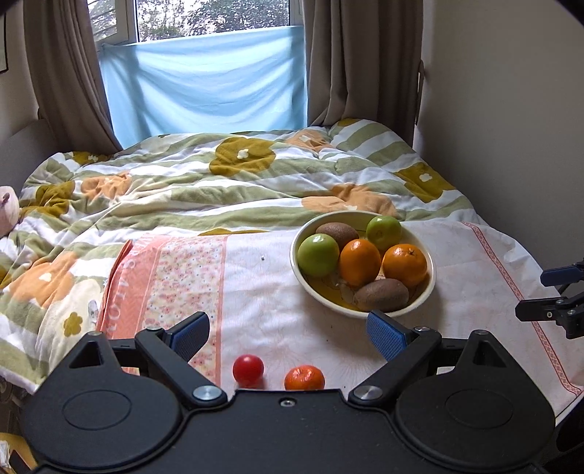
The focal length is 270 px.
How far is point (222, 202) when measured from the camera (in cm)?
84.6

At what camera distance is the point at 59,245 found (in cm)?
69.8

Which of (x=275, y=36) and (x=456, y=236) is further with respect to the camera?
(x=275, y=36)

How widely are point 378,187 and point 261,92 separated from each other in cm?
96.6

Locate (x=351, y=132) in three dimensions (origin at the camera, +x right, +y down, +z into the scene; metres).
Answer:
(0.294, -0.559, 1.148)

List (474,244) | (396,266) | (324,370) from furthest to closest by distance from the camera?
(474,244) > (396,266) > (324,370)

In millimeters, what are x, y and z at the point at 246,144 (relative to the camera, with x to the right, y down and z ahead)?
(-162, -431, 1015)

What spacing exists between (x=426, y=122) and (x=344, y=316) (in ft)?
4.516

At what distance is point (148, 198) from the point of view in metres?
0.828

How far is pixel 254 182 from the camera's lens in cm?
90.6

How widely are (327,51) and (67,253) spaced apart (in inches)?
53.53

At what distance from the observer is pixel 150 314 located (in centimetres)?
32.6

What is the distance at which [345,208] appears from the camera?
78.8 centimetres

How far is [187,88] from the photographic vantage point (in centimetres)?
126.1

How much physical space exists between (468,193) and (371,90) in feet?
2.252

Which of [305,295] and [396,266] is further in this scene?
[305,295]

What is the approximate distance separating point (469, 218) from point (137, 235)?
3.389 ft

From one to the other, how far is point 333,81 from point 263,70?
45.2 cm

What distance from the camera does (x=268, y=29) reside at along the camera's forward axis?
109.2 cm

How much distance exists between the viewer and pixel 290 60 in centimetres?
123.6

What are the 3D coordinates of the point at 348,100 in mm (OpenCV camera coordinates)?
(290, -731, 1131)

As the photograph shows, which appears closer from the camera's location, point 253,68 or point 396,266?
point 396,266

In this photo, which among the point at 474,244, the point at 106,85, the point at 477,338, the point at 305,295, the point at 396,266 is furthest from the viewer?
the point at 106,85
